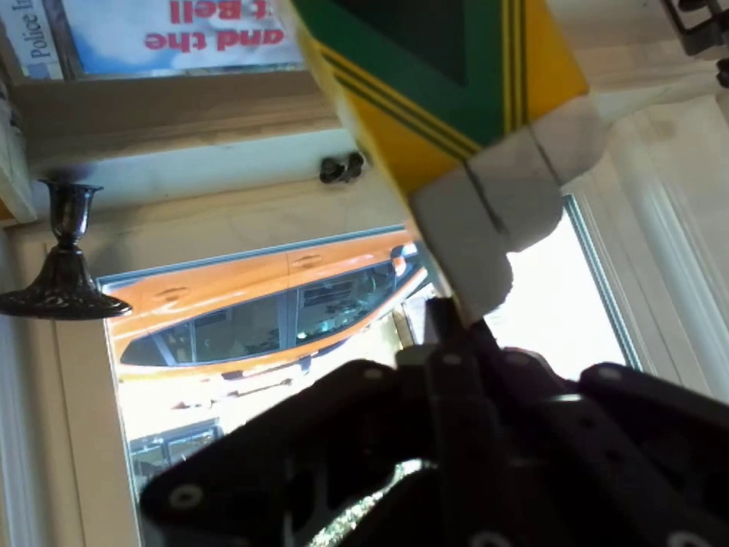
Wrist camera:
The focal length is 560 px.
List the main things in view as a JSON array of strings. ["dark metal candlestick", "yellow and green pack", "black gripper", "window", "orange car", "printed papers or books"]
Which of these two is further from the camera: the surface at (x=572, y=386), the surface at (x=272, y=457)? The surface at (x=572, y=386).
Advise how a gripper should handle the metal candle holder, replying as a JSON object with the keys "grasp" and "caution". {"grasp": "close the fingers around the narrow stem", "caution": "keep it steady and avoid knocking it against the window"}
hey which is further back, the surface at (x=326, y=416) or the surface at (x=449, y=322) The surface at (x=449, y=322).
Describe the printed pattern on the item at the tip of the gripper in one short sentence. It has yellow and green areas with thin dark green stripes running along the yellow.
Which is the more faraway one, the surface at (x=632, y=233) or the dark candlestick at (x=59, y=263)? The surface at (x=632, y=233).
